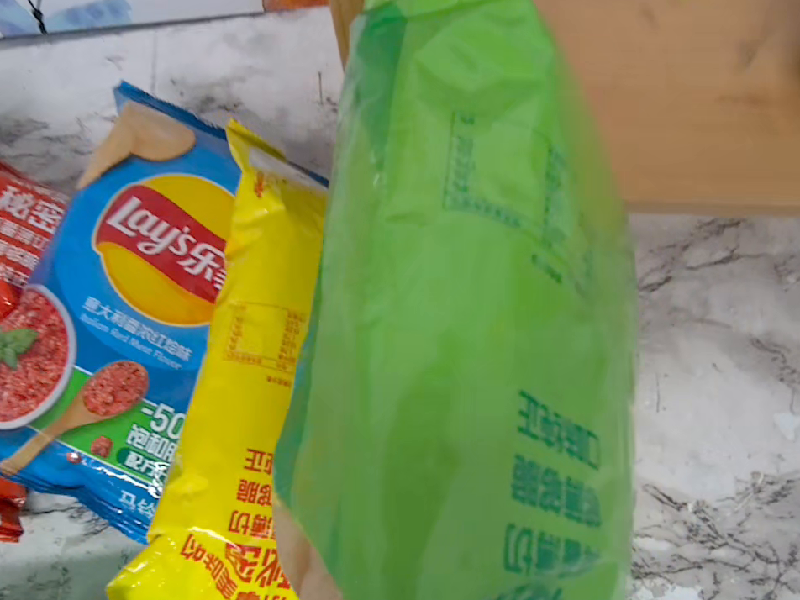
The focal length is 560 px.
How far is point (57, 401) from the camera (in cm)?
25.8
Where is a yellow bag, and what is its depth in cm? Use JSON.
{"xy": [204, 574], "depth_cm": 22.3}
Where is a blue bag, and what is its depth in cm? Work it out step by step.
Location: (64, 402)
Endpoints: (21, 481), (185, 112)
Size in pixels = sqrt((185 - 21)^2 + (481 - 112)^2) = 404 px
Physical size: about 19.7 cm
Distance from the camera = focal length * physical size / size in pixels = 560 * 19.7 / 404 = 27.3 cm
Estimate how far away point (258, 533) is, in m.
0.223
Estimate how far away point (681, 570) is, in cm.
29.3
